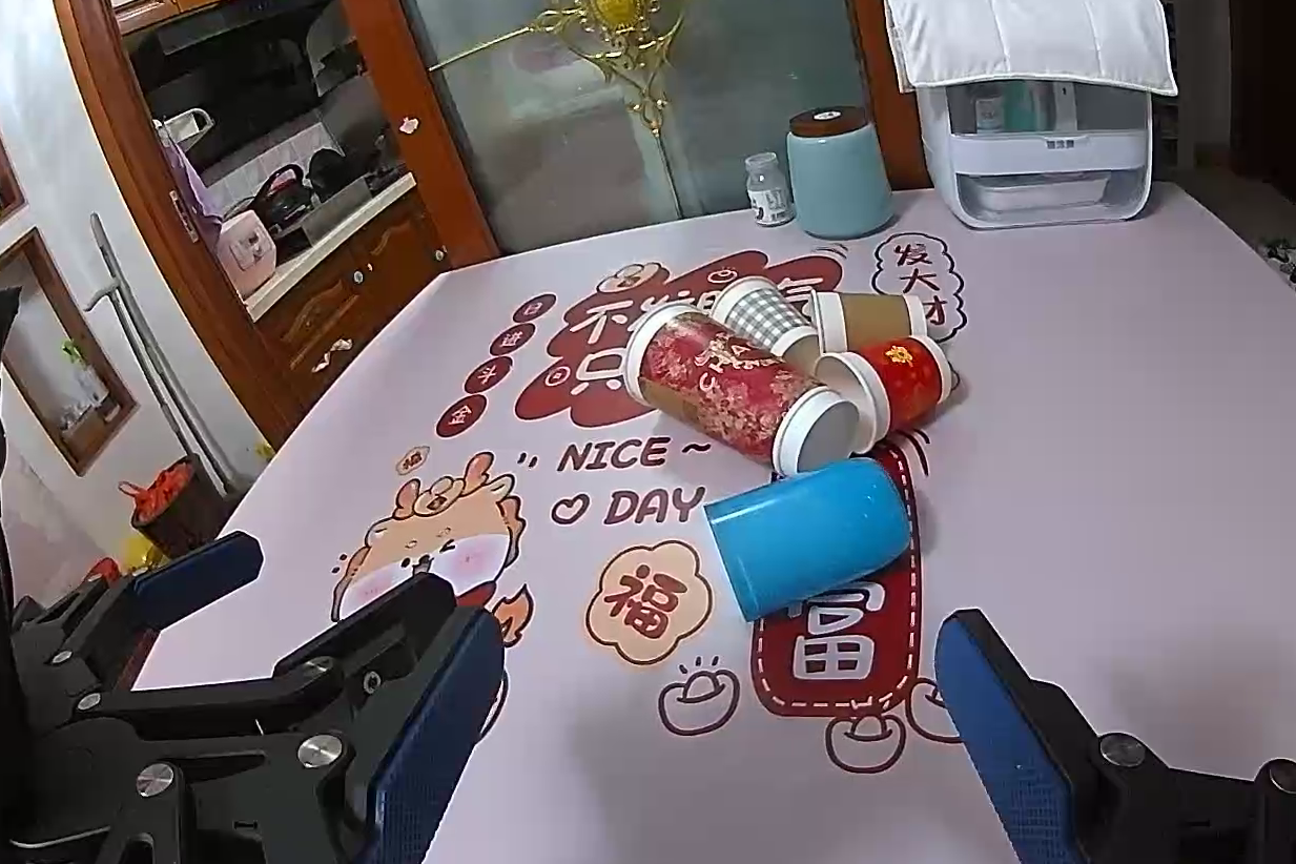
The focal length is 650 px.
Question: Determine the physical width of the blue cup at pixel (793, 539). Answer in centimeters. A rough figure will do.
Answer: Roughly 7 cm

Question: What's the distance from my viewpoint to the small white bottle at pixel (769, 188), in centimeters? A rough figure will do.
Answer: Roughly 74 cm

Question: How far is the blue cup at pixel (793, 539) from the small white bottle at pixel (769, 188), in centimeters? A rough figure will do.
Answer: Roughly 55 cm

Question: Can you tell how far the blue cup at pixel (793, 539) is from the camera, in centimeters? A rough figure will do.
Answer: Roughly 34 cm

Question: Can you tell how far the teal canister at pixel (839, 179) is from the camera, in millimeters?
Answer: Roughly 654 mm

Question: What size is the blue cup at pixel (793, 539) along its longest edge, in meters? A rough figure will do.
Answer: Roughly 0.10 m

